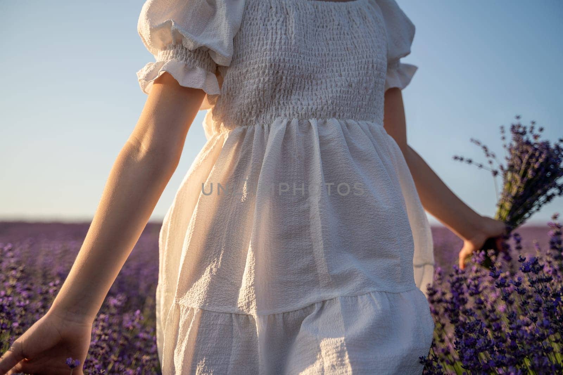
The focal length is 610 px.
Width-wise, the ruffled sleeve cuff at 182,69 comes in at 11.0 cm.
